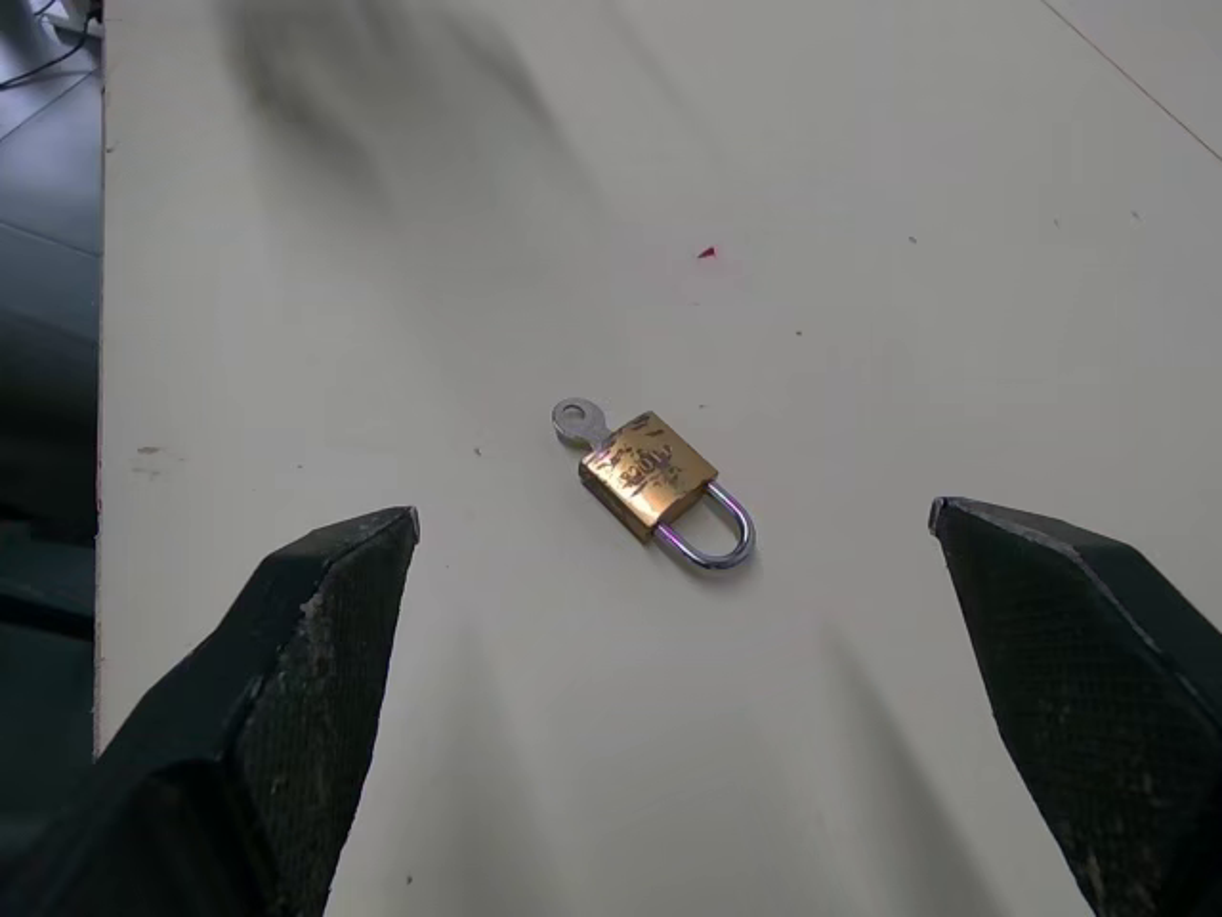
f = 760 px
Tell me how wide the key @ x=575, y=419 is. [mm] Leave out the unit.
12

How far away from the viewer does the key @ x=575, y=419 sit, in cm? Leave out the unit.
19

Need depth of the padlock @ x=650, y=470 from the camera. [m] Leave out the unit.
0.17

